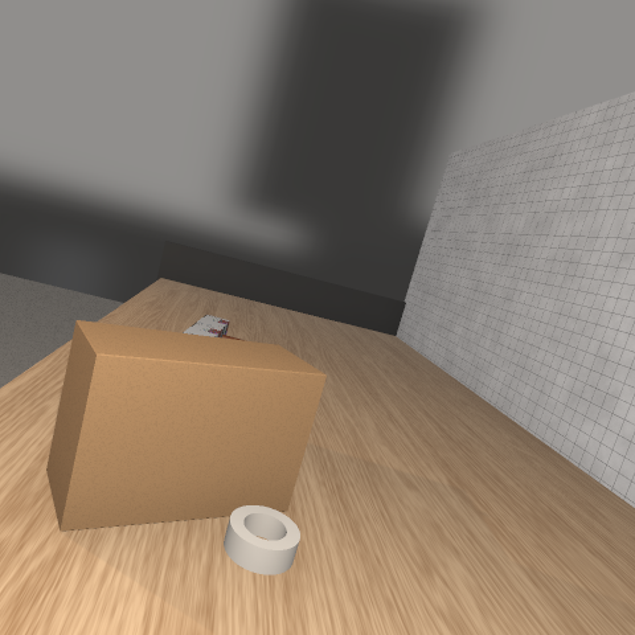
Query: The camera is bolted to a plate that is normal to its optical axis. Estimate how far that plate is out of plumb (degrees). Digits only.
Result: 8
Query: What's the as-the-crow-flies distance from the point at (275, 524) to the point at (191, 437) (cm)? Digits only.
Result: 9.4
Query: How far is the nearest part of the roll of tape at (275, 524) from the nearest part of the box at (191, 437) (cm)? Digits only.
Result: 1.4
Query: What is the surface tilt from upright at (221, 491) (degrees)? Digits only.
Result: 0
